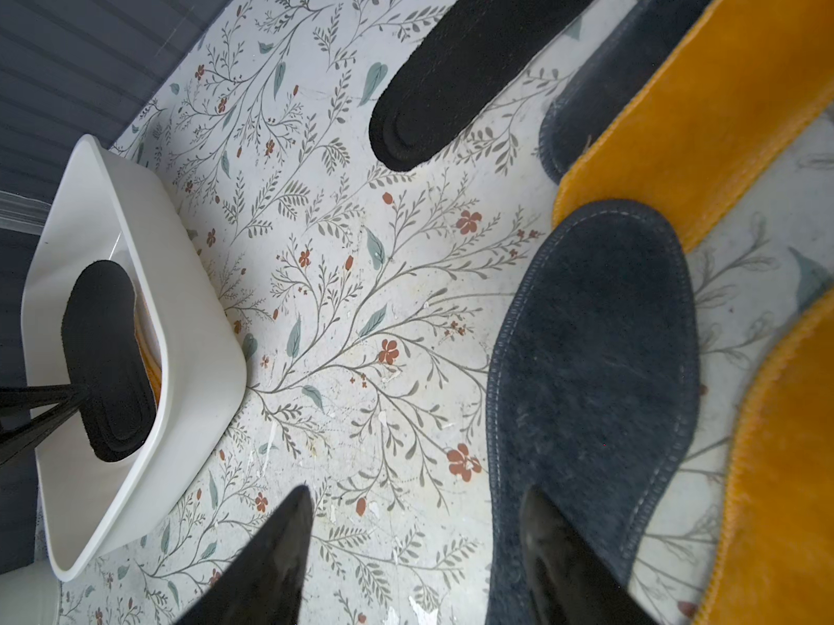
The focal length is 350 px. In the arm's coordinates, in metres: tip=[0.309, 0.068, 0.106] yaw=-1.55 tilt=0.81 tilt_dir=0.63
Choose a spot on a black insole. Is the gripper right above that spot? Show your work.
Black insole: at (96, 330)
Going straight down, the gripper lands at: (517, 447)
Gap right in the image ≈ -0.430 m
Gap up in the image ≈ 0.071 m
Image right, in the arm's axes = (cos(yaw), sin(yaw)) = (cos(-1.55), sin(-1.55)) = (0.021, -1.000)
Image up, in the arm's axes = (-sin(yaw), cos(yaw)) = (1.000, 0.021)
Move = gap right * image right + gap up * image up = -0.430 * (0.021, -1.000) + 0.071 * (1.000, 0.021) = (0.062, 0.431) m
Goal = tip + move = (0.309, 0.068) + (0.062, 0.431) = (0.371, 0.499) m
Length of the move = sqrt(0.062^2 + 0.431^2) = 0.435 m
Lined up (within 0.02 m)? 0.435 >= 0.02, so no
